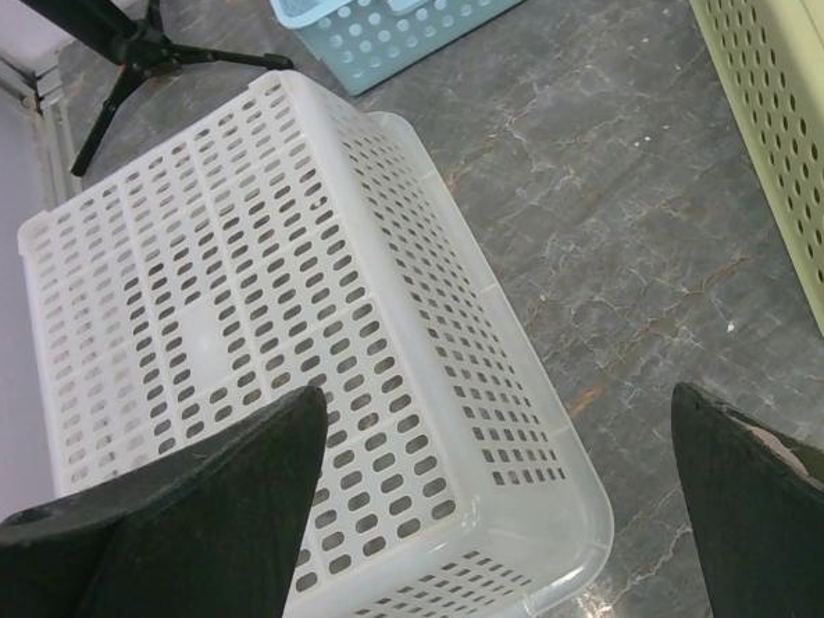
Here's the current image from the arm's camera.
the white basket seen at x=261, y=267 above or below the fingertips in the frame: above
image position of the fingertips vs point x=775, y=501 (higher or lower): higher
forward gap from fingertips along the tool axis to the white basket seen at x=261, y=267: 13cm
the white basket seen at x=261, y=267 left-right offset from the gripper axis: 11cm left
